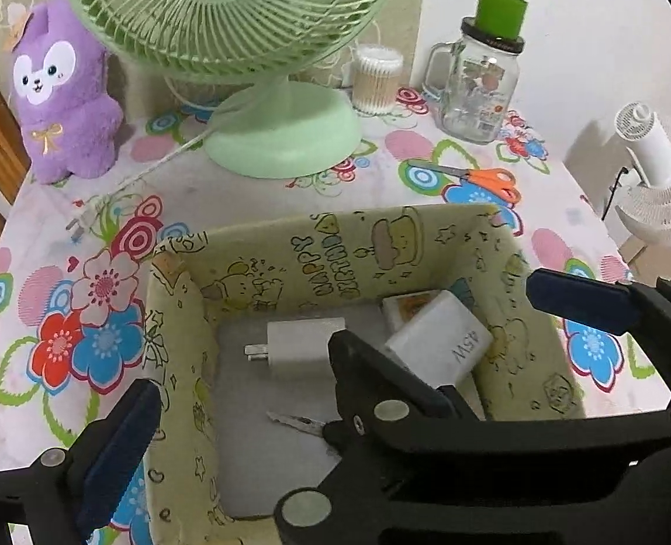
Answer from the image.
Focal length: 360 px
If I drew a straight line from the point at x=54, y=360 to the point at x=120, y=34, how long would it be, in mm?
258
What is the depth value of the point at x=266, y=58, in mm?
212
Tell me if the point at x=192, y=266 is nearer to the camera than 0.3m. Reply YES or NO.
YES.
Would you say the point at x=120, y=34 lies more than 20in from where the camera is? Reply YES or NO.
NO.
